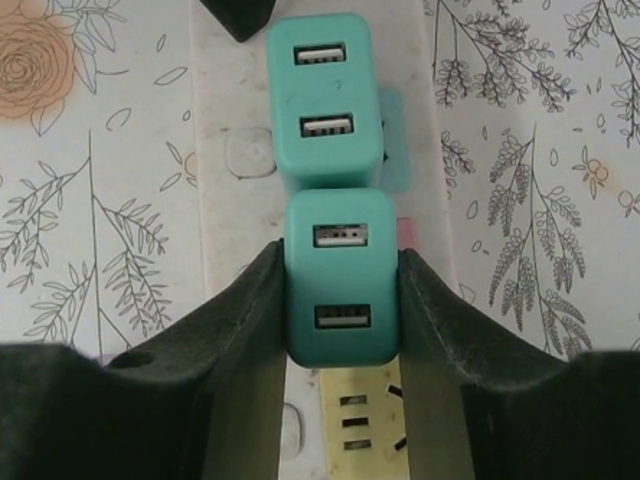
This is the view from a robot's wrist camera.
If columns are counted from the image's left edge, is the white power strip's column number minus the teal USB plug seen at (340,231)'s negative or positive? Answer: negative
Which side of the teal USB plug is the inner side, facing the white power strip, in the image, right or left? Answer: left
